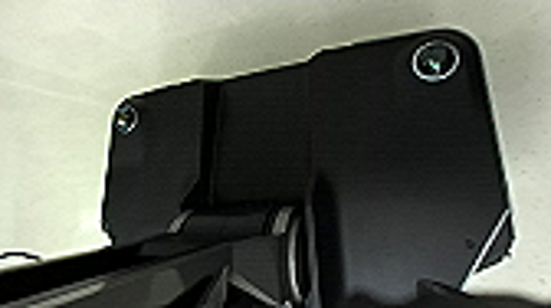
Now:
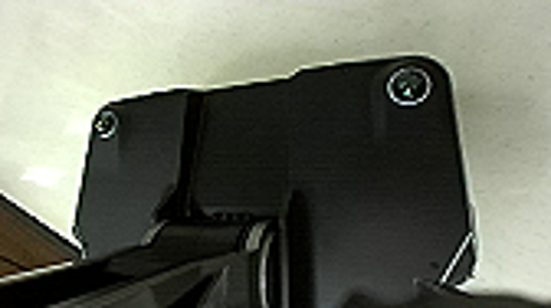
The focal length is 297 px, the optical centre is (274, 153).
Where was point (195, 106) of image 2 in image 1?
[211, 96]
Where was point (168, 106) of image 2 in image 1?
[185, 97]
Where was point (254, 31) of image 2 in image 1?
[265, 17]
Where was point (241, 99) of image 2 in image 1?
[258, 87]
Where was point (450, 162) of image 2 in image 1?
[482, 138]
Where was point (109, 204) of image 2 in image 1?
[134, 198]
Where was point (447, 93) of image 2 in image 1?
[477, 63]
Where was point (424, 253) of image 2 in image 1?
[458, 233]
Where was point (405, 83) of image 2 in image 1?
[431, 58]
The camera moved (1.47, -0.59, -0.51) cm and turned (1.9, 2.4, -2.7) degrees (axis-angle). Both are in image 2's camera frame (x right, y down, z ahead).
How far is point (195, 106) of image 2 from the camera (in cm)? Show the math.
Match in image 1: (211, 96)
Lens distortion: small
With the camera's turn undone = (211, 96) rotated by (-1.9, -2.4, 2.7) degrees = (201, 102)
Disparity in x = 201 - 195 = 6 px, too small to triangulate
Depth ~ 54.3 cm
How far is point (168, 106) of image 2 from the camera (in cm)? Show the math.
Match in image 1: (185, 97)
Lens distortion: small
With the camera's turn undone = (185, 97) rotated by (-1.9, -2.4, 2.7) degrees = (174, 102)
Disparity in x = 174 - 168 = 6 px, too small to triangulate
Depth ~ 53.5 cm
